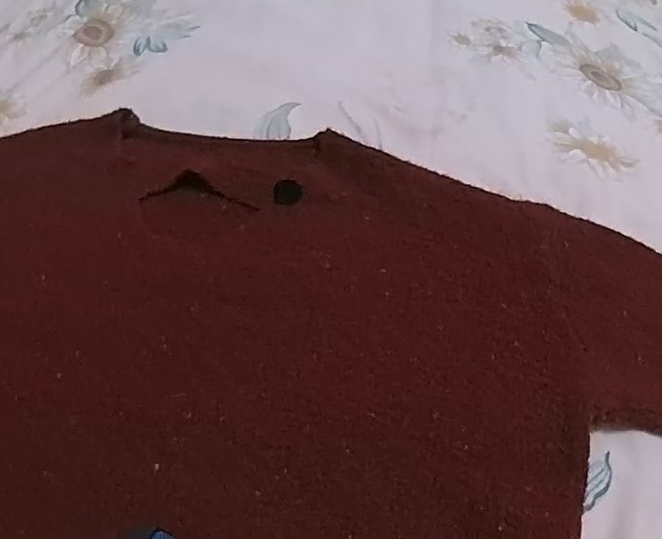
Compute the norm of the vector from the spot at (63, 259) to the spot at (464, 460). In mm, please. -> I get 278mm.
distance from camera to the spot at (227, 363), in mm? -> Looks like 317mm.
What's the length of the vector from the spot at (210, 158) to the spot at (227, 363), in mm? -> 182mm or so.
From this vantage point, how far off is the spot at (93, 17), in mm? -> The spot at (93, 17) sits about 612mm away.
